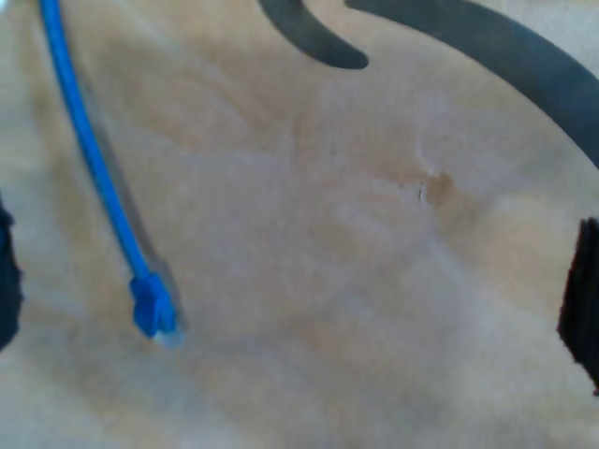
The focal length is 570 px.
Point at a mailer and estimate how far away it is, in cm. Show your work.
Pixel: (356, 282)
Edges: (15, 224), (577, 224)
Apparent size = 577 - 15 = 562 px
Actual size: about 24.3 cm
Depth = focal length * actual size / apparent size = 570 * 24.3 / 562 = 24.6 cm
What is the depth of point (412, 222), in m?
0.252
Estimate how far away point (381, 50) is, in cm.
22.7
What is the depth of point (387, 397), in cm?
28.2
